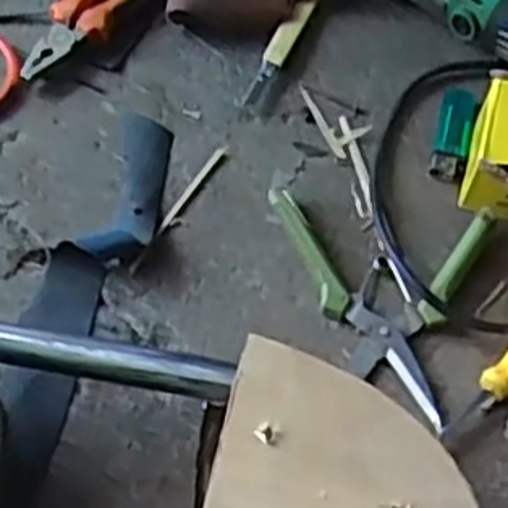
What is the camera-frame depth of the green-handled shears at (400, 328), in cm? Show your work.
Opposite edges: (269, 195), (484, 242)
True span across the line of sight ≈ 14.1 cm
Span in pixels = sqrt((484 - 269)^2 + (242 - 195)^2) = 220 px
Focal length ≈ 960 px
Distance from the camera = focal length * true span / span in pixels = 960 * 14.1 / 220 = 61.5 cm
